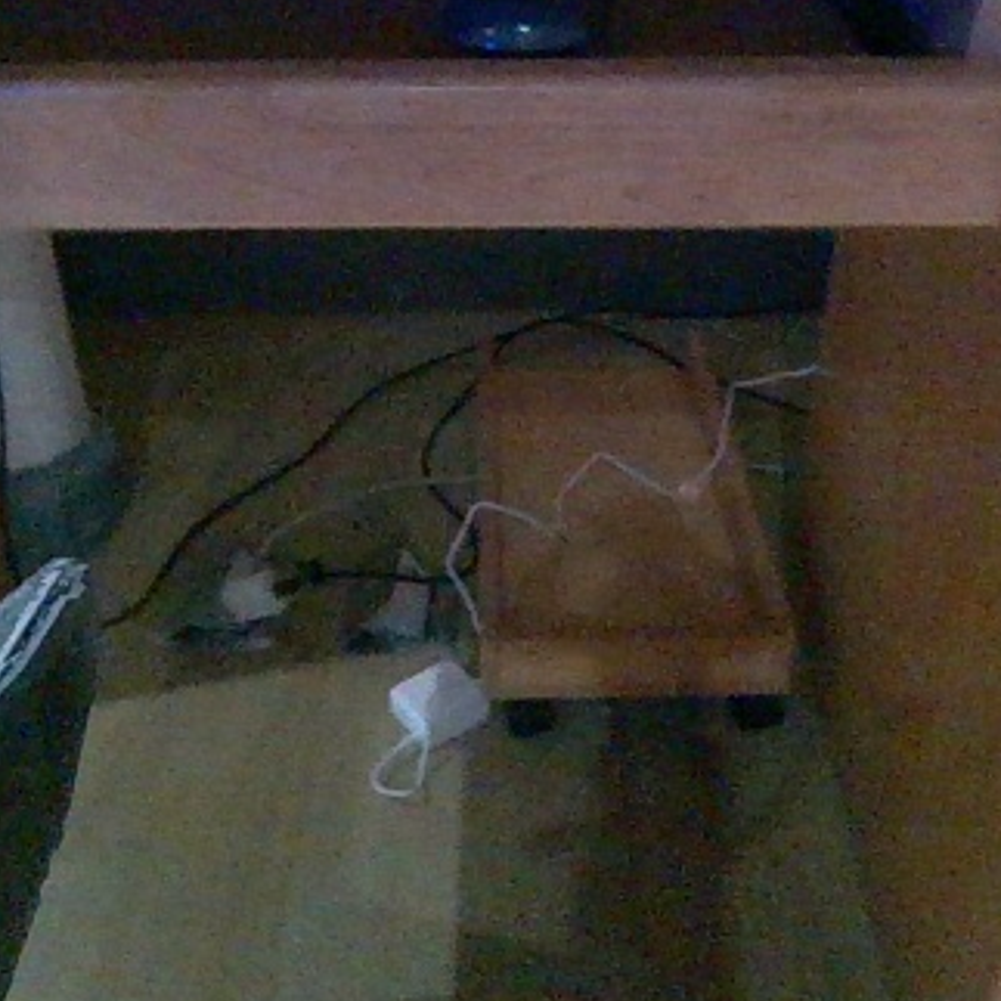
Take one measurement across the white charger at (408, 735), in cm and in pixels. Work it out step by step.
Physical size ≈ 11.4 cm
Opposite edges: (370, 777), (466, 676)
Size in pixels = √((466 − 370)² + (777 − 676)²) = 139 px
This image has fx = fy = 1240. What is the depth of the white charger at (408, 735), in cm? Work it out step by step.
Depth = focal length × physical size ÷ size in pixels = 1240 × 11.4 ÷ 139 = 101.7 cm
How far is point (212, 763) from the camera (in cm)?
99.1
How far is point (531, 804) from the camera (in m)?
0.958
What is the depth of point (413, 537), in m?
1.218
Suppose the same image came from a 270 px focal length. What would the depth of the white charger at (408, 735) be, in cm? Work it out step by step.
Depth = focal length × physical size ÷ size in pixels = 270 × 11.4 ÷ 139 = 22.1 cm
